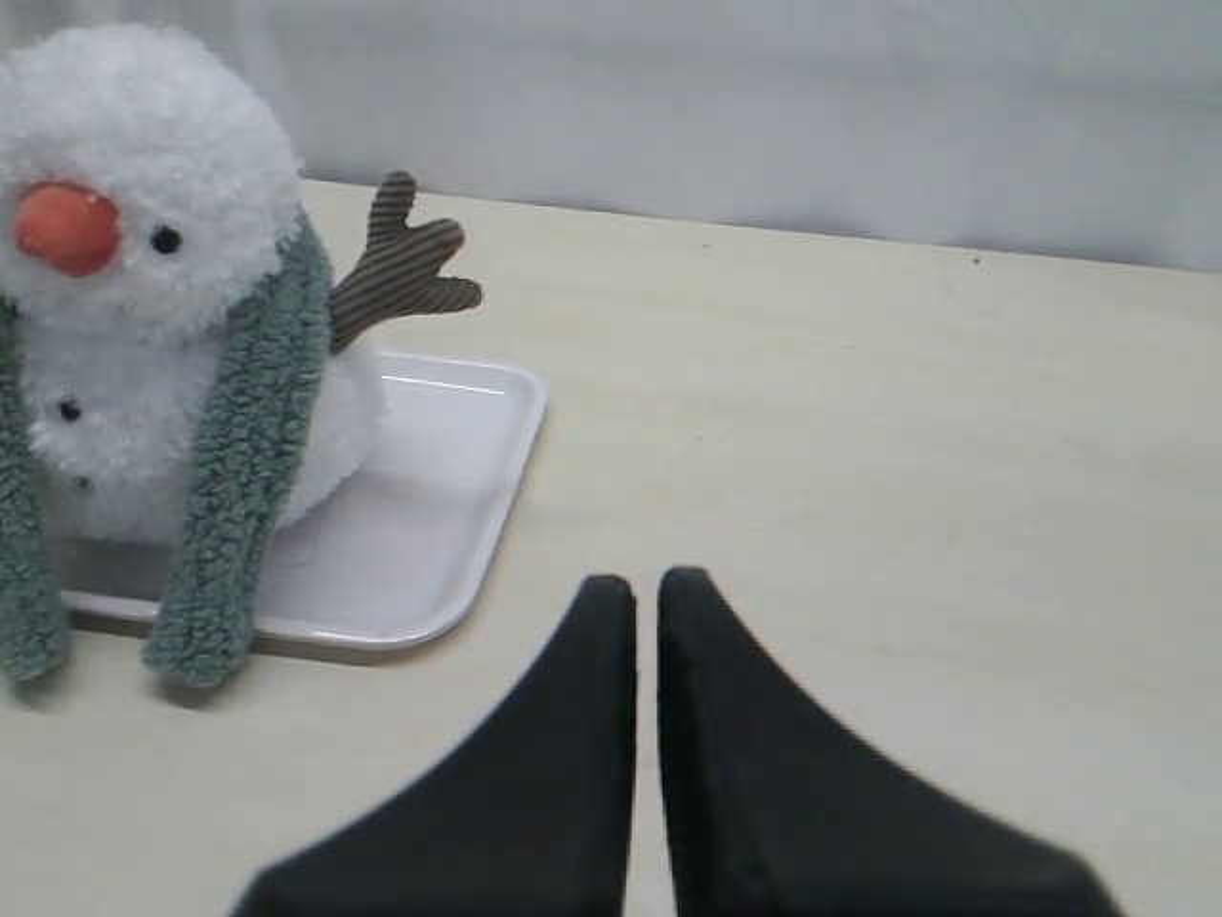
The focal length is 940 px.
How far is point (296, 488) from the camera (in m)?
0.356
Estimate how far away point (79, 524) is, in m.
0.338
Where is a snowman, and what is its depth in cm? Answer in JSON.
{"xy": [134, 172], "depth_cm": 28.4}
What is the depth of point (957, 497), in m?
0.442
